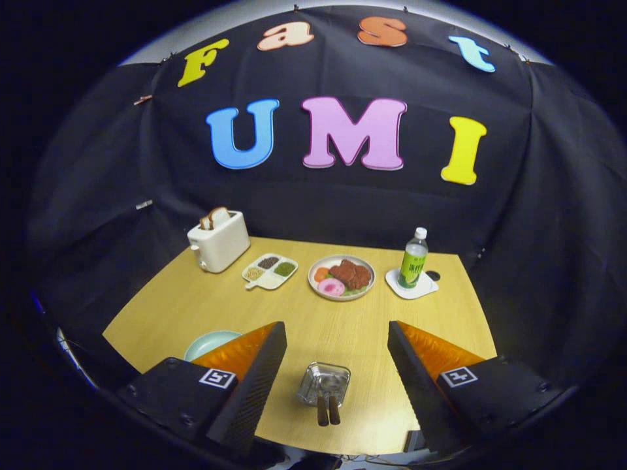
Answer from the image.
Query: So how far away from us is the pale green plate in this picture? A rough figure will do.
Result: 418 millimeters
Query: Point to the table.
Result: 335,306
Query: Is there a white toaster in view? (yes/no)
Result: yes
